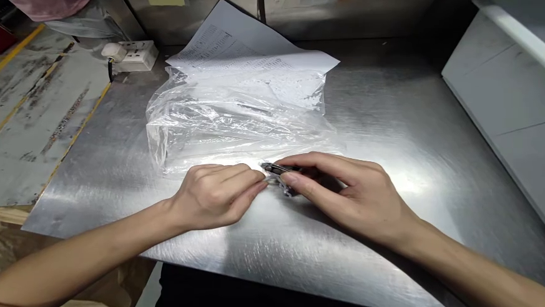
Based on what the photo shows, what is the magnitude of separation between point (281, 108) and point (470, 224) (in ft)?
0.955

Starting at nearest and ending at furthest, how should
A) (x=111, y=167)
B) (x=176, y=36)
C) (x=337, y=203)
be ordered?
(x=337, y=203)
(x=111, y=167)
(x=176, y=36)

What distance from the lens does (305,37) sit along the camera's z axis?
39.2 centimetres

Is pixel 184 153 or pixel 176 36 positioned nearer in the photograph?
pixel 184 153

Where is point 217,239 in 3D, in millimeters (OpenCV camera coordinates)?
(-75, 147, 268)

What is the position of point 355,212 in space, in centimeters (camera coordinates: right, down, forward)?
(6.7, 6.6, 21.0)

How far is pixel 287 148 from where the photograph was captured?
312mm

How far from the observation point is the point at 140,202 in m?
0.275

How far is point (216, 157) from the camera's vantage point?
0.991 feet

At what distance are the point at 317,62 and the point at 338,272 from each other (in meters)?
0.420

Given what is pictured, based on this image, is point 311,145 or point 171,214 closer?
point 171,214

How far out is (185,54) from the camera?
375 millimetres

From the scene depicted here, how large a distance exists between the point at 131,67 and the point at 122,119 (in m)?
0.163

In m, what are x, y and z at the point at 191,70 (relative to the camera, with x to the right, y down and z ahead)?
(-0.166, -0.229, 0.354)

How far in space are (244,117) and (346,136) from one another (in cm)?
16.1

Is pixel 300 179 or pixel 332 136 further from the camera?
pixel 332 136

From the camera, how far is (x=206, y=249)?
26.2 centimetres

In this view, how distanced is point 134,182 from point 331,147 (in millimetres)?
311

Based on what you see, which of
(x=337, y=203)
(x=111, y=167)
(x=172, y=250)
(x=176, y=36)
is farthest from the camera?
(x=176, y=36)

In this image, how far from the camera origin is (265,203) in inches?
11.79

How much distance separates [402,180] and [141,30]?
0.584 meters

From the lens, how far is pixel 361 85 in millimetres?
376

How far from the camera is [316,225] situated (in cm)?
29.0
